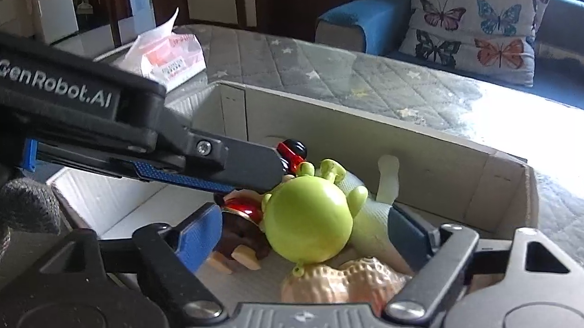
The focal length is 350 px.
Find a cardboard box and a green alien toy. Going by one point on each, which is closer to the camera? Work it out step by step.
Cardboard box: at (458, 180), depth ≈ 23.3 cm
Green alien toy: at (308, 215), depth ≈ 17.3 cm
Comparison: 17.3 < 23.3
Closer to the camera: green alien toy
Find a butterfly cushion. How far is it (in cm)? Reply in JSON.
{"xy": [471, 22], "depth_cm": 132.3}
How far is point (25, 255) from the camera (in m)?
0.209
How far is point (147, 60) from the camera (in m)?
0.425
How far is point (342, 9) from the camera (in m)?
1.326
